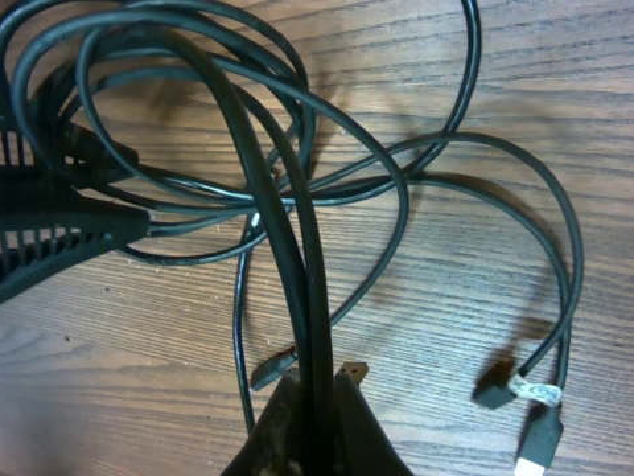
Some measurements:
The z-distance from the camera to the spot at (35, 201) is 144 millimetres.
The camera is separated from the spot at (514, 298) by 181 millimetres.
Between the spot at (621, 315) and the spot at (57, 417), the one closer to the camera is the spot at (621, 315).
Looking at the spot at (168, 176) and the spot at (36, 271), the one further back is the spot at (168, 176).
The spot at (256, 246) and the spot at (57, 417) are 271 millimetres apart.
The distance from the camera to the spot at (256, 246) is 222 millimetres.
